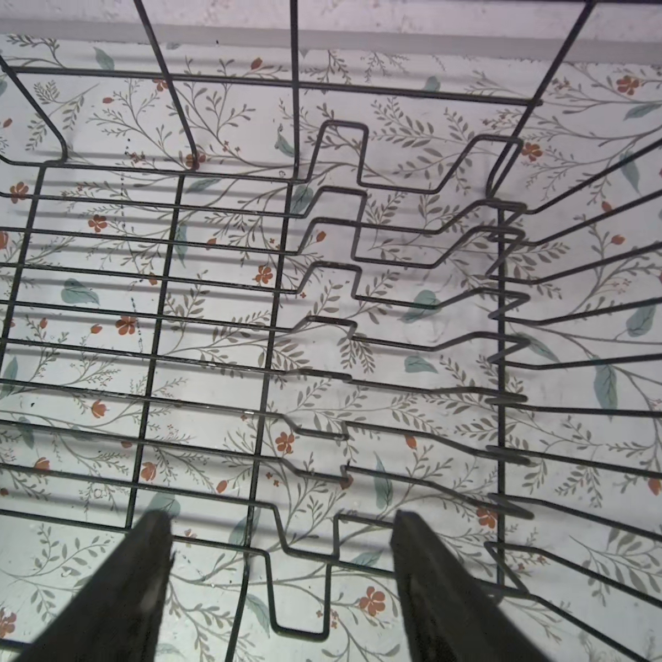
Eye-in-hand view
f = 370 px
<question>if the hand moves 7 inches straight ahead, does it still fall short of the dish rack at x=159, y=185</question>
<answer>yes</answer>
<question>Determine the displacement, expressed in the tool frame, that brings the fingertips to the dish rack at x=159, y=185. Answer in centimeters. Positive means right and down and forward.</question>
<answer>-9.4, -4.6, 25.0</answer>
